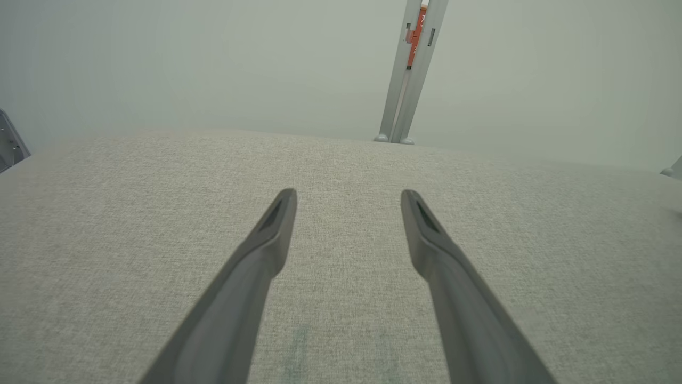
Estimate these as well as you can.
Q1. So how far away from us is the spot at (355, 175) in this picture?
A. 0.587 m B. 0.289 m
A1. B. 0.289 m

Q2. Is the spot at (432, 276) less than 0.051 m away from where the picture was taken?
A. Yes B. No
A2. B. No

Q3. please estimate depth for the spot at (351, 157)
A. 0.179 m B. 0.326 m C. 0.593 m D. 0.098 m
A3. B. 0.326 m

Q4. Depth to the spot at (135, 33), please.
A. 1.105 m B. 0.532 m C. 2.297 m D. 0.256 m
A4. B. 0.532 m

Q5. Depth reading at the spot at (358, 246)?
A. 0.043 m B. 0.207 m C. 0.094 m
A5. B. 0.207 m

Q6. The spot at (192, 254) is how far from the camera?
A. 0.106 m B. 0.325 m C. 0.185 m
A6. C. 0.185 m

